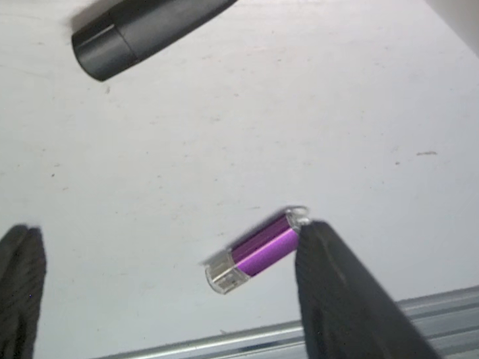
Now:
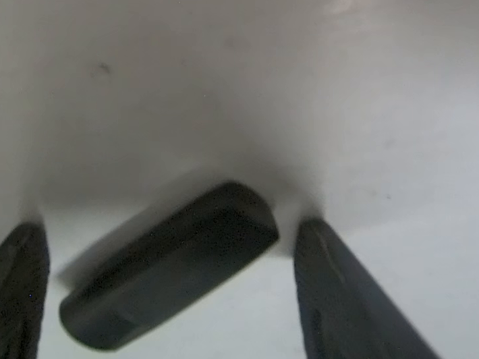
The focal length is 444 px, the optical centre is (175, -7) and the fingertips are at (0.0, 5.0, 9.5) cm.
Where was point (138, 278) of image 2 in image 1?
[144, 10]
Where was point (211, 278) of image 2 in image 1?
[192, 20]
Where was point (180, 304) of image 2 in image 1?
[168, 39]
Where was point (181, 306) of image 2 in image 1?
[169, 41]
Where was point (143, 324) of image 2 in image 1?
[134, 53]
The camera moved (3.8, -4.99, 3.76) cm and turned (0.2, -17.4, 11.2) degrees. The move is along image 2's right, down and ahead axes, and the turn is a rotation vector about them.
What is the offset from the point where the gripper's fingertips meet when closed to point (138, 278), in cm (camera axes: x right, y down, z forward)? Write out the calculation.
Same point in image 1: (144, 10)
Lens distortion: small
Without the rotation = (144, 10) rotated by (-0.2, 17.4, -11.2) degrees = (284, 4)
Shift in y = 4 - 278 = -274 px
Pixels from centre = 4 - (-7) = 11 px
Depth = (focal length * move down - pixels from centre * move ahead) / shift = (444 * (-4.99) - 11 * 3.76) / (-274) = (-2215.56 - 41.36) / (-274) = -2256.92 / (-274) = 8.2 cm
Right of the camera ≈ -0.7 cm
Down from the camera ≈ 5.0 cm
Offset = (right, down, depth) - fingertips = (-0.7, 5.0, 8.2) - (0.0, 5.0, 9.5) = (-0.7, 0.0, -1.3) cm
Would the fingertips close on that exact spot? yes
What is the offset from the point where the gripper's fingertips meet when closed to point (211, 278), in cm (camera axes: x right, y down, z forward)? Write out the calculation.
Same point in image 1: (192, 20)
Lens distortion: small
Without the rotation = (192, 20) rotated by (-0.2, 17.4, -11.2) degrees = (338, 5)
Shift in y = 5 - 278 = -273 px
Pixels from centre = 5 - (-7) = 12 px
Depth = (focal length * move down - pixels from centre * move ahead) / shift = (444 * (-4.99) - 12 * 3.76) / (-273) = (-2215.56 - 45.12) / (-273) = -2260.68 / (-273) = 8.3 cm
Right of the camera ≈ 0.7 cm
Down from the camera ≈ 5.0 cm
Offset = (right, down, depth) - fingertips = (0.7, 5.0, 8.3) - (0.0, 5.0, 9.5) = (0.7, 0.0, -1.2) cm
Would the fingertips close on that exact spot? yes
